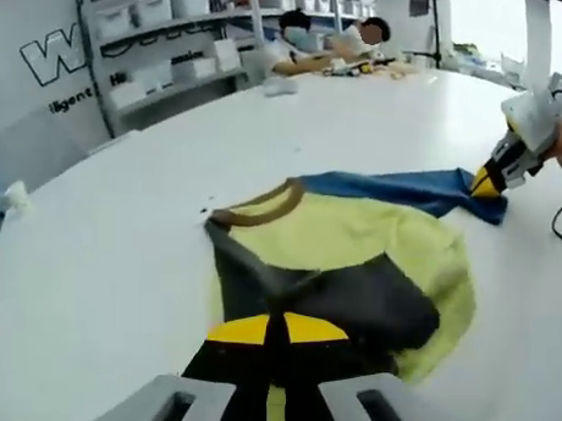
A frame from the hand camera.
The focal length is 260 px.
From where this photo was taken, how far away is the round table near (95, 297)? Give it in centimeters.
About 25.3 centimeters
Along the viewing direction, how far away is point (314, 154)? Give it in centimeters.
About 47.8 centimeters
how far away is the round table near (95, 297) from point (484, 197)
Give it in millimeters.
About 555 millimeters
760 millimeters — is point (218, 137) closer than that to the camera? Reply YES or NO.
YES
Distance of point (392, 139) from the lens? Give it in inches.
About 19.8 inches
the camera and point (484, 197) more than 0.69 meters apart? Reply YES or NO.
NO
